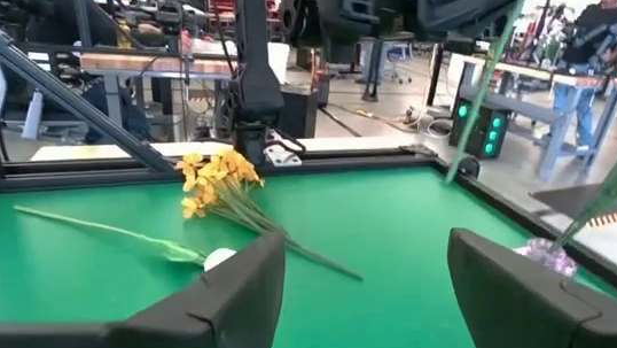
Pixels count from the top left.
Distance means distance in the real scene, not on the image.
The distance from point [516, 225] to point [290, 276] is 36.8cm.
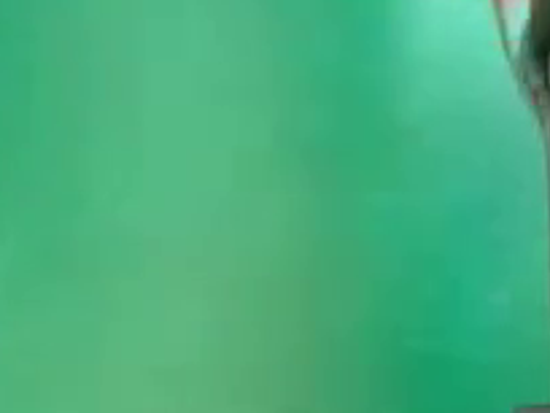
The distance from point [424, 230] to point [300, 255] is 3.9cm.
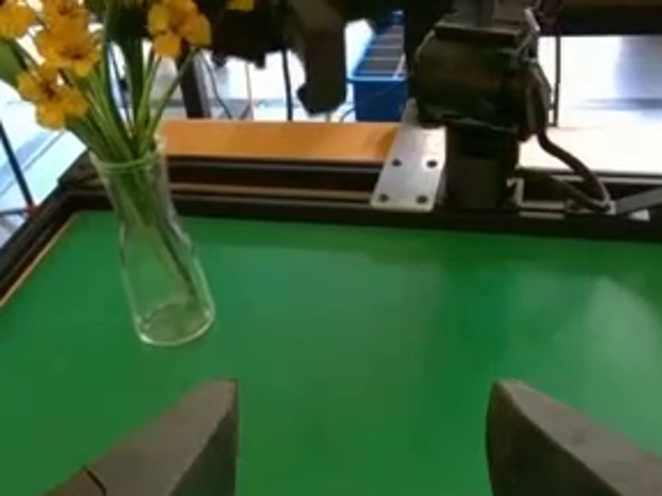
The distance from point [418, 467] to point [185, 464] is 36.5cm.
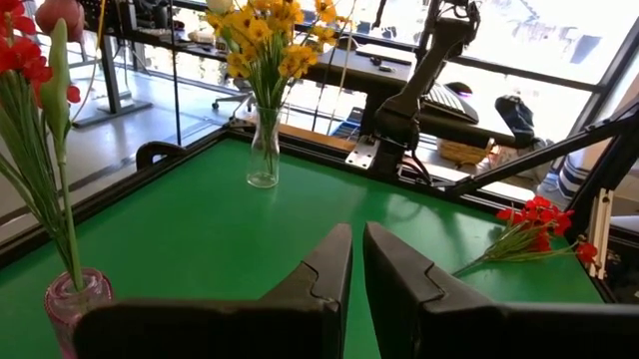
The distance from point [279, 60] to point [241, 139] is 31.2cm.
